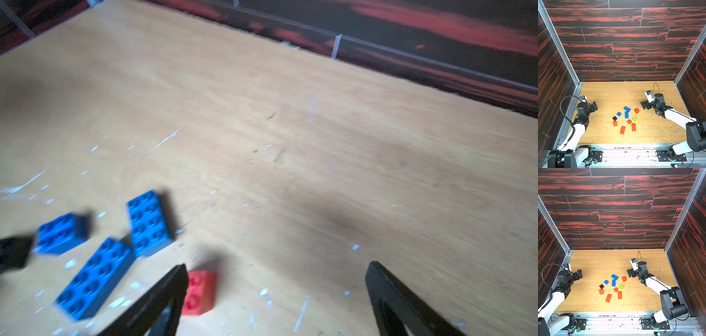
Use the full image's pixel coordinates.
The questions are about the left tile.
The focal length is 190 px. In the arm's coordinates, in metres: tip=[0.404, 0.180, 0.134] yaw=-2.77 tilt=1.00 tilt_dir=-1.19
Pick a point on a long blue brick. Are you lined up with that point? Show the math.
Long blue brick: at (148, 222)
Going straight down, the gripper lands at: (272, 280)
Gap right in the picture ~ -0.136 m
Gap up in the picture ~ 0.049 m
Picture right, in the arm's axes = (cos(yaw), sin(yaw)) = (cos(-2.77), sin(-2.77)) = (-0.932, -0.363)
Picture up, in the arm's axes = (-sin(yaw), cos(yaw)) = (0.363, -0.932)
Move = gap right * picture right + gap up * picture up = -0.136 * (-0.932, -0.363) + 0.049 * (0.363, -0.932) = (0.145, 0.004) m
Goal = tip + move = (0.404, 0.180) + (0.145, 0.004) = (0.549, 0.184) m
Distance to move = sqrt(0.145**2 + 0.004**2) = 0.145 m
Lined up (within 0.02 m)? 0.145 >= 0.02, so no
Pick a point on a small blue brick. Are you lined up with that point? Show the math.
Small blue brick: at (61, 232)
Going straight down, the gripper lands at: (272, 280)
Gap right in the picture ~ -0.229 m
Gap up in the picture ~ 0.038 m
Picture right, in the arm's axes = (cos(yaw), sin(yaw)) = (cos(-2.77), sin(-2.77)) = (-0.932, -0.363)
Picture up, in the arm's axes = (-sin(yaw), cos(yaw)) = (0.363, -0.932)
Move = gap right * picture right + gap up * picture up = -0.229 * (-0.932, -0.363) + 0.038 * (0.363, -0.932) = (0.227, 0.048) m
Goal = tip + move = (0.404, 0.180) + (0.227, 0.048) = (0.631, 0.228) m
Distance to move = sqrt(0.227**2 + 0.048**2) = 0.232 m
Lined up (within 0.02 m)? 0.232 >= 0.02, so no
